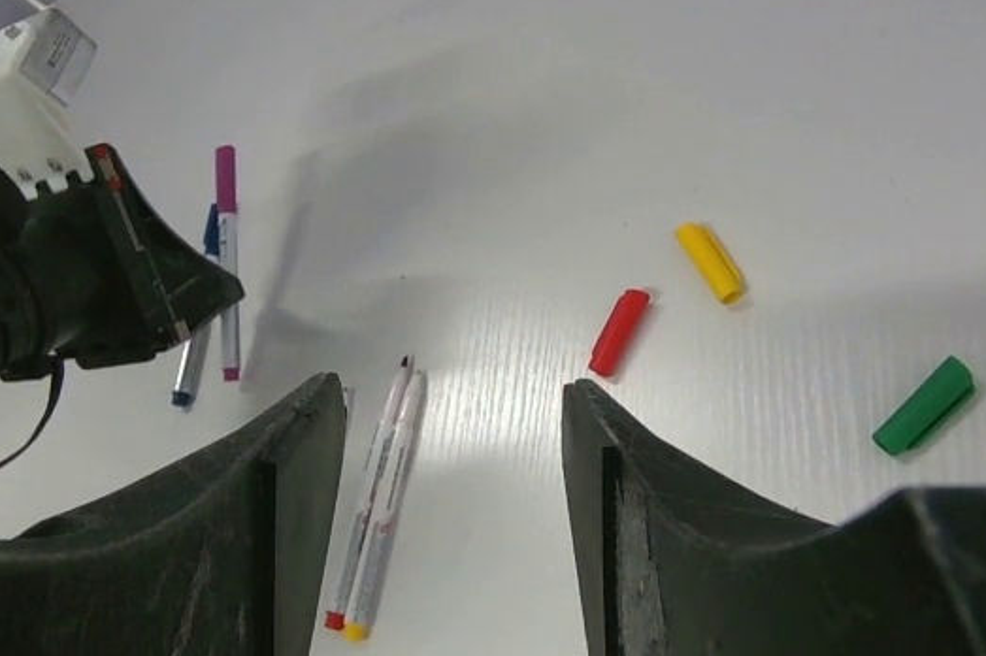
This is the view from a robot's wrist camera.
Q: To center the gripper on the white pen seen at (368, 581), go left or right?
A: Left.
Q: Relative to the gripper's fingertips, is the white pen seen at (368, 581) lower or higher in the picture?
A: Lower.
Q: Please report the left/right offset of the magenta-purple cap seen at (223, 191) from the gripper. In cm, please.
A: Left 16.4 cm.
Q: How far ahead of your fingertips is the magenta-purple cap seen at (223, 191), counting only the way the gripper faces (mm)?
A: Roughly 275 mm.
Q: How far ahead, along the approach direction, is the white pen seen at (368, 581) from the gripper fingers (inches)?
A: Roughly 1.4 in.
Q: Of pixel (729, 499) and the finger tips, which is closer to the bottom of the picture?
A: Pixel (729, 499).
